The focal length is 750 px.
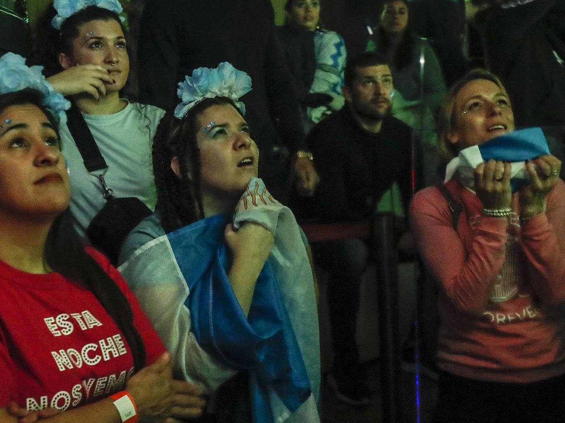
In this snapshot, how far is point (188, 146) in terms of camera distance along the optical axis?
1.54 metres

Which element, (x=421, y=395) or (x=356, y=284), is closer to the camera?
(x=421, y=395)

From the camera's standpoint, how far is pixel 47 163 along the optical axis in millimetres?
1185

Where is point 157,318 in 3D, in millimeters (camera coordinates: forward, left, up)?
(1410, 236, -202)

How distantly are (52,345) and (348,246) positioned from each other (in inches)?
50.6

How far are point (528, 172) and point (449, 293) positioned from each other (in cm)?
32

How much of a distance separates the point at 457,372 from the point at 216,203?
0.68m

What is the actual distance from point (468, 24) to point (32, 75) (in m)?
1.97

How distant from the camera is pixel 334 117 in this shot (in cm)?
258

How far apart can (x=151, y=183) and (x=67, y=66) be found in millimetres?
333

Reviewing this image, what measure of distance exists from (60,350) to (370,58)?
1.76 meters

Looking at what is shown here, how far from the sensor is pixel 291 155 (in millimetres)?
2192

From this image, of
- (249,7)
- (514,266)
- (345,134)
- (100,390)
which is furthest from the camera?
(345,134)

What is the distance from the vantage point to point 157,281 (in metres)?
1.43

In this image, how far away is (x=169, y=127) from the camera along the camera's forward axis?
158 cm

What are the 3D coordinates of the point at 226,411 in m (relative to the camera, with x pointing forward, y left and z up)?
(1.47, 0.11, -0.39)

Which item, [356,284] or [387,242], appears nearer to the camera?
[387,242]

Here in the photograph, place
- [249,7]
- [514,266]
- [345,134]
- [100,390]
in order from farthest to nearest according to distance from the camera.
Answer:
[345,134], [249,7], [514,266], [100,390]

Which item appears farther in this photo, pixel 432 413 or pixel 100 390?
pixel 432 413

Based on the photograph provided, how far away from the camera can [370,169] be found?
255cm

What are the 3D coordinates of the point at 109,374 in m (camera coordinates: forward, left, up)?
(1.17, 0.27, -0.26)

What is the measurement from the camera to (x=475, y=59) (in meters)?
2.71

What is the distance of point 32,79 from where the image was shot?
48.0 inches
